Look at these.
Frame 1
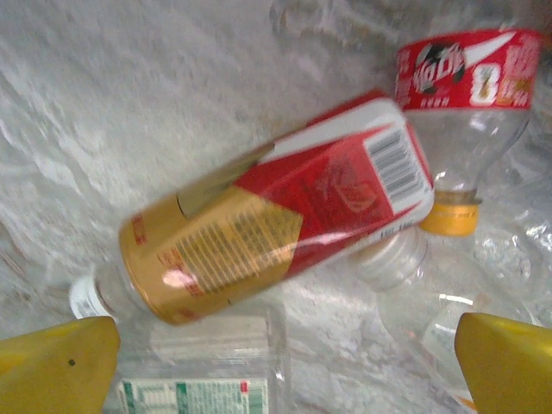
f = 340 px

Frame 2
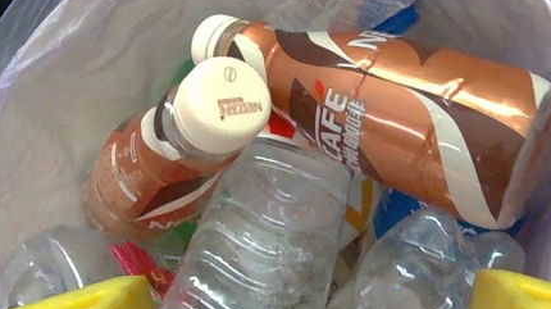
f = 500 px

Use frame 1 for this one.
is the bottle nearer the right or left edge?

Right

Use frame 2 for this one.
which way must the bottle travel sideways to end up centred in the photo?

Right

